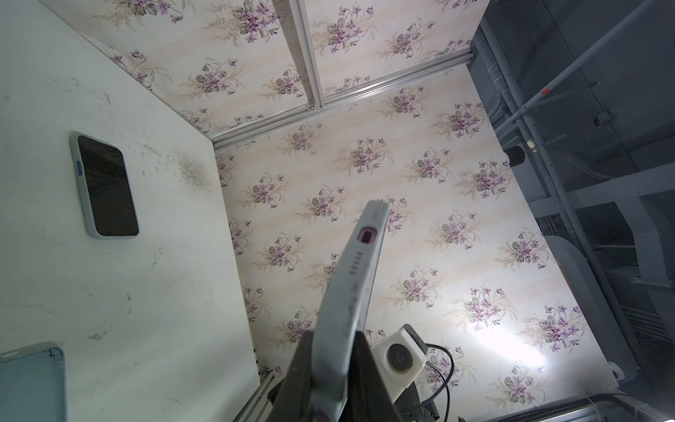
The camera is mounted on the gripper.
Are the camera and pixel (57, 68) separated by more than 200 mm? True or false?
true
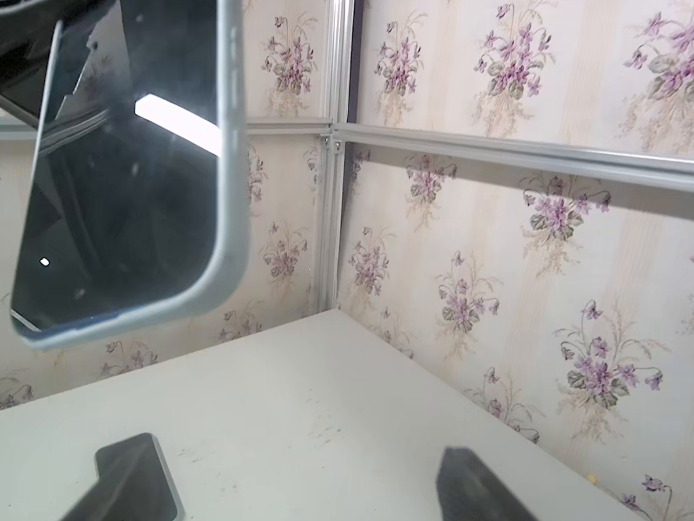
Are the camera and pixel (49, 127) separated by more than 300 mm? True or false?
false
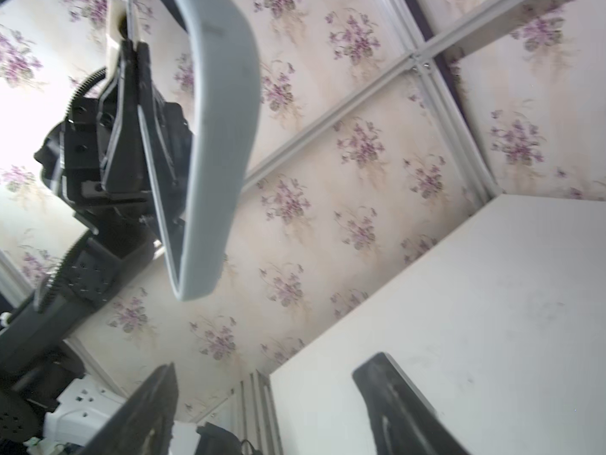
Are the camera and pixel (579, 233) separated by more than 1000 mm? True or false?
false
